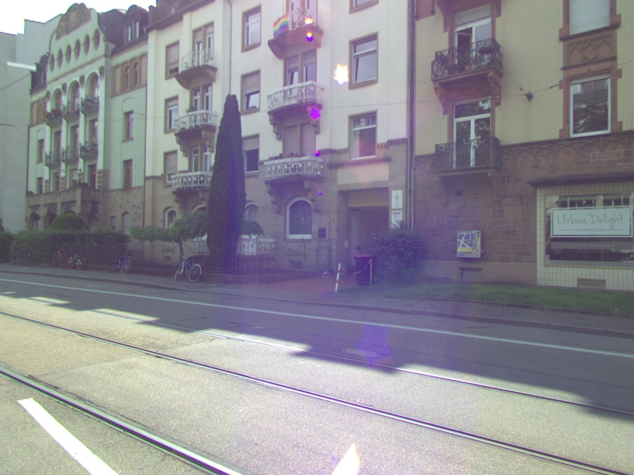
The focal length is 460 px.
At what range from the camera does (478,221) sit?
17.5 meters

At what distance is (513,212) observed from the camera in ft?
55.0

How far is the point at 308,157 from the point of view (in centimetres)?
2102

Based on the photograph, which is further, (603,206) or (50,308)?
(603,206)

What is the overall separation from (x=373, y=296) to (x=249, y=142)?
15.0 metres

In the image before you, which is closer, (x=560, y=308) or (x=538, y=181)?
(x=560, y=308)

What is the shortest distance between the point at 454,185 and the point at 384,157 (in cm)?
343

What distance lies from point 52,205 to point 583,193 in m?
35.5

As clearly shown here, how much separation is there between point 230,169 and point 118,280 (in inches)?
250

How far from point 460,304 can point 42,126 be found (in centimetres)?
4326

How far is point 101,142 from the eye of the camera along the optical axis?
112ft

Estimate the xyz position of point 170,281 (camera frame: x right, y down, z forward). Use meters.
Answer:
(-5.85, 1.70, 18.31)

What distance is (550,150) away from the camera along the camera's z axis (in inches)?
629

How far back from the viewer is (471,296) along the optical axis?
12.1 m

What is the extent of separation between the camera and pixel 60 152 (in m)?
38.7

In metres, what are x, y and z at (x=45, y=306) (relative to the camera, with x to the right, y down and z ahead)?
(-6.43, 1.58, 10.85)

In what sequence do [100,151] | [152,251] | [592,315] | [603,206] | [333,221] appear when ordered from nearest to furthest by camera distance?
[592,315]
[603,206]
[333,221]
[152,251]
[100,151]

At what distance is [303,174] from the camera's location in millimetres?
21854

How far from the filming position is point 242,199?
18599 millimetres

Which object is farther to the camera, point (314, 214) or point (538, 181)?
point (314, 214)

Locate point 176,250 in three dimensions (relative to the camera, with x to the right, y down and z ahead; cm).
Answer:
(-893, 82, 2908)

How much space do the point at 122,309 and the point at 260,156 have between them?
51.2 ft

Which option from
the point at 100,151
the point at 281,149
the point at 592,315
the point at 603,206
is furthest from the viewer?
the point at 100,151
